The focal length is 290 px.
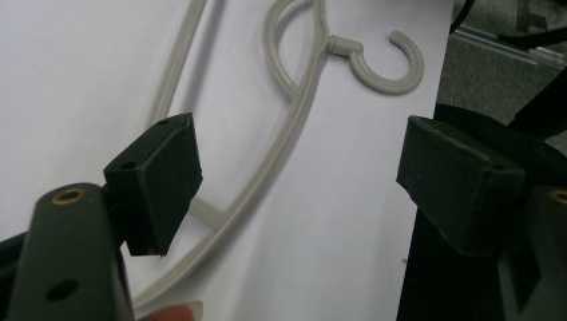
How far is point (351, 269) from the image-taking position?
0.600ft

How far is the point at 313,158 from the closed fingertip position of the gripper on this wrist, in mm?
103

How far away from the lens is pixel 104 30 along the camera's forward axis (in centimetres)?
23.7

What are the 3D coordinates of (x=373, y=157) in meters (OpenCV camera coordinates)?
(0.066, -0.003, 0.213)

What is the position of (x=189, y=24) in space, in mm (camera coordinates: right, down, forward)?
(-80, -116, 245)

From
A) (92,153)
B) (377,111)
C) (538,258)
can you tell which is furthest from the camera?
(377,111)

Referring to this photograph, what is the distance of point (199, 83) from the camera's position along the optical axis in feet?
0.738

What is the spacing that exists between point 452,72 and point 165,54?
125.6 centimetres

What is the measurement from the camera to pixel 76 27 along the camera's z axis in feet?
0.774

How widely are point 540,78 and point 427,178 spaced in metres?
1.564

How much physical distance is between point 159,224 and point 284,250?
11.5cm

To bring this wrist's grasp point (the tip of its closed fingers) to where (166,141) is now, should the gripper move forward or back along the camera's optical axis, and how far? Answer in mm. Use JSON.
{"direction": "back", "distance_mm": 20}

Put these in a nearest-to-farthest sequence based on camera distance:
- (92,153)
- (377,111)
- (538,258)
(538,258) → (92,153) → (377,111)

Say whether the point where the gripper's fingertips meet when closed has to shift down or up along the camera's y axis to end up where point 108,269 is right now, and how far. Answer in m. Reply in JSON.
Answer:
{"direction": "down", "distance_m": 0.024}

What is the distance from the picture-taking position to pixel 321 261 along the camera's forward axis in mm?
183

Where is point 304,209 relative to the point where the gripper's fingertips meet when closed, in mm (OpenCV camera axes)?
(9, 37, 87)

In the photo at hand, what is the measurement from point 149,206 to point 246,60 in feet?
0.607

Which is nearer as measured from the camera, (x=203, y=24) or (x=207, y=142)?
(x=207, y=142)

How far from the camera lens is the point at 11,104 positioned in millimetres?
207

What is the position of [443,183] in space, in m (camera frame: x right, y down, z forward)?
(0.047, 0.007, 0.086)

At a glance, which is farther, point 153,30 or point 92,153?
point 153,30

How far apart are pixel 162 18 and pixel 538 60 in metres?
1.595

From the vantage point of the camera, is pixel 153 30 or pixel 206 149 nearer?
pixel 206 149

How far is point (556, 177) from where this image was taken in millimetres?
263

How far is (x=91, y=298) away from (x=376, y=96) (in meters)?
0.226

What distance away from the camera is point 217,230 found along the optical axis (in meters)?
0.185

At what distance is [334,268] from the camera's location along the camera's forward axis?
0.598 ft
